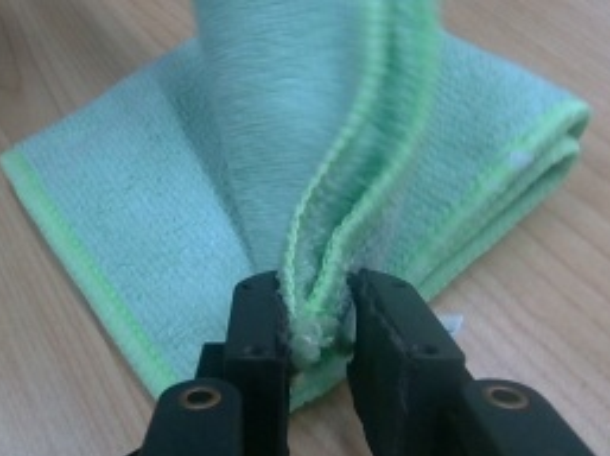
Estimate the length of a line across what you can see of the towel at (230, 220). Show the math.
Real size: about 12.5 cm
Edge pixels: (103, 321), (459, 40)
Apparent size = sqrt((459 - 103)^2 + (321 - 40)^2) = 454 px
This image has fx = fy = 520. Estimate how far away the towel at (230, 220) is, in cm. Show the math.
Depth = focal length * real size / apparent size = 520 * 12.5 / 454 = 14.3 cm
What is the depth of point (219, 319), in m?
0.12
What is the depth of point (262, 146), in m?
0.12
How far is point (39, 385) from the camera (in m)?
0.14
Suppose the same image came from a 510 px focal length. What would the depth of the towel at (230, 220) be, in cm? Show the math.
Depth = focal length * real size / apparent size = 510 * 12.5 / 454 = 14.0 cm
